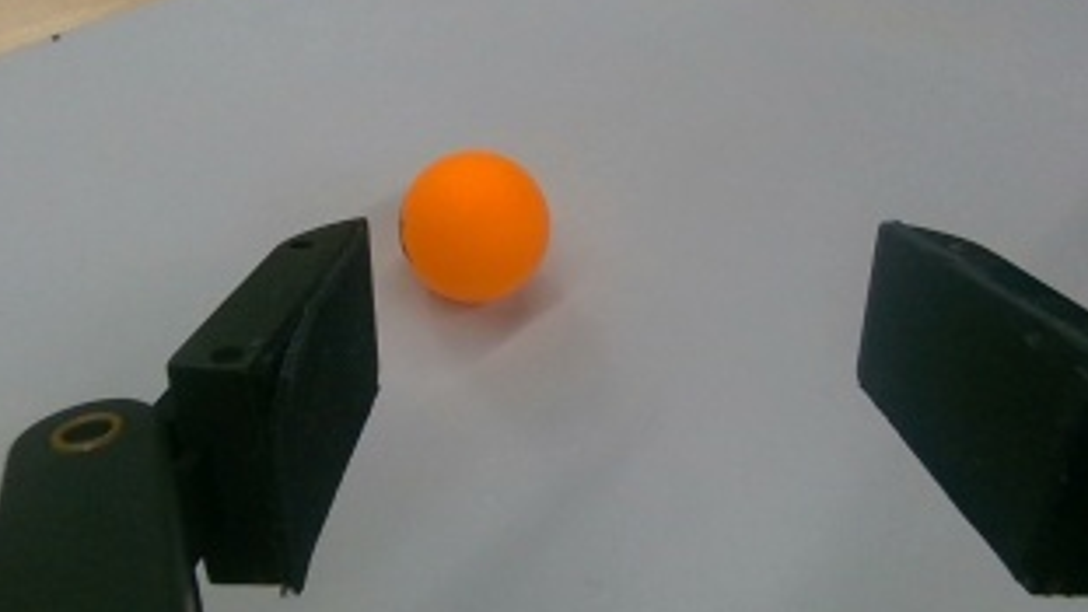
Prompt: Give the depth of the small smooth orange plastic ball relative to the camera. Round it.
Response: The small smooth orange plastic ball sits about 19 cm away.

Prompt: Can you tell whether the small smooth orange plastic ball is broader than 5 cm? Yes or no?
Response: no

